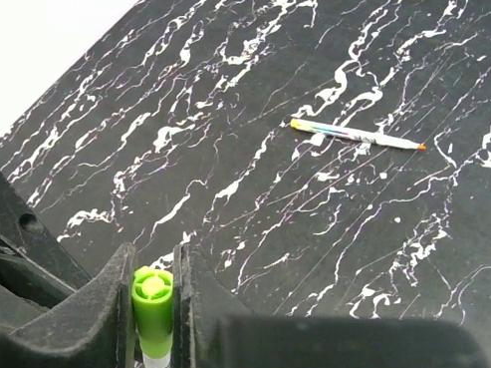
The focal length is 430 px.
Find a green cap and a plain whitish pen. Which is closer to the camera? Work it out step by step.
Green cap: pixel (153, 304), depth ≈ 11.2 cm
Plain whitish pen: pixel (356, 135), depth ≈ 43.7 cm
Compare the depths: 11.2 < 43.7
Answer: green cap
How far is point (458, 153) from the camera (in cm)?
39.8
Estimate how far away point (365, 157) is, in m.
0.431
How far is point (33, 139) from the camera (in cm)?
64.2
